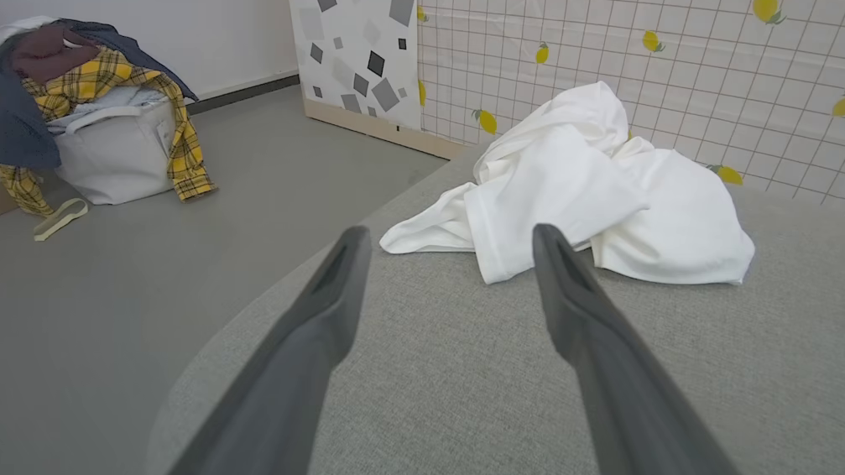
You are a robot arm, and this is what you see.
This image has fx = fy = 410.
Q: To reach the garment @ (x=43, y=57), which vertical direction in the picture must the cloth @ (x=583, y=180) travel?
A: Up
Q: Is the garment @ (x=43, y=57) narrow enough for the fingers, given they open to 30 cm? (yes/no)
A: Yes
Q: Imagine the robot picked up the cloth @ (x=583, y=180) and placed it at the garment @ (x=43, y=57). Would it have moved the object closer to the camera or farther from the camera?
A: Farther
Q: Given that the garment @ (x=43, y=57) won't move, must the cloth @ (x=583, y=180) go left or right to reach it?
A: Left
